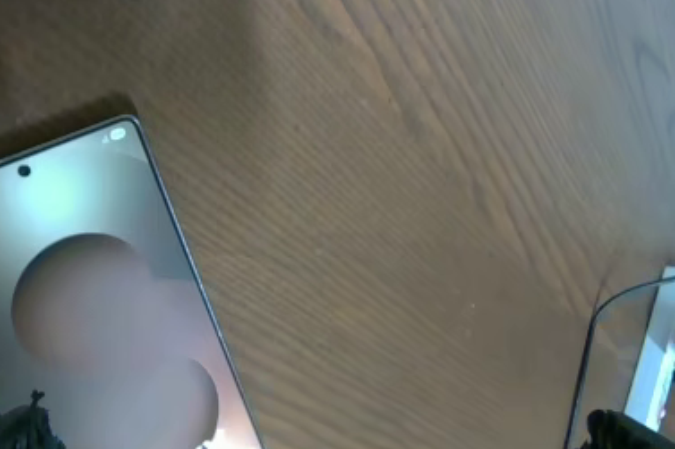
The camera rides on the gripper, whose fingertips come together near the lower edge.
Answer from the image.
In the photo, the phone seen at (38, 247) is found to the left of the gripper.
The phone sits 0.172 m from the camera.
